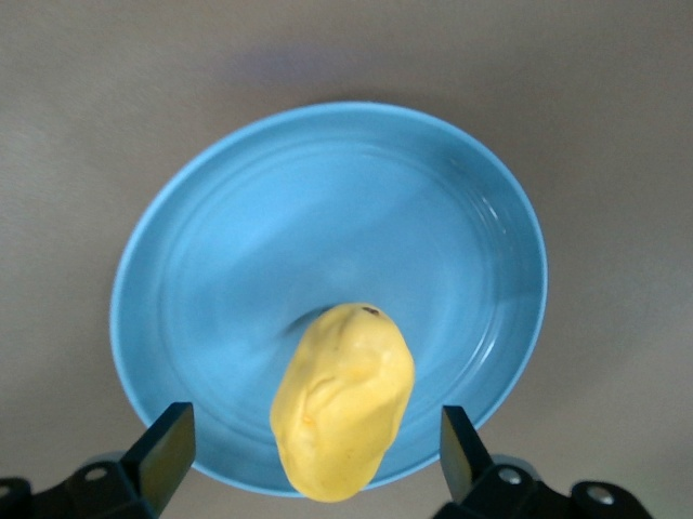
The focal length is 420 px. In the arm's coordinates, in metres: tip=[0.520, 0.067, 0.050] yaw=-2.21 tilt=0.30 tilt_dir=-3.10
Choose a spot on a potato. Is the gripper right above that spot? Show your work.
Potato: pixel (341, 407)
Spot straight below the gripper: (318, 400)
Offset right in the image ≈ 0.008 m
Offset up in the image ≈ -0.003 m
Image right, in the arm's axes = (cos(yaw), sin(yaw)) = (cos(-2.21), sin(-2.21)) = (-0.597, -0.803)
Image up, in the arm's axes = (-sin(yaw), cos(yaw)) = (0.803, -0.597)
Move = offset right · image right + offset up · image up = 0.008 · (-0.597, -0.803) + (-0.003) · (0.803, -0.597) = (-0.007, -0.005) m
Target = tip + move = (0.520, 0.067) + (-0.007, -0.005) = (0.513, 0.062) m
Distance to move = √((-0.007)² + (-0.005)²) = 0.009 m
Lined up (within 0.02 m)? 0.009 < 0.02, so yes
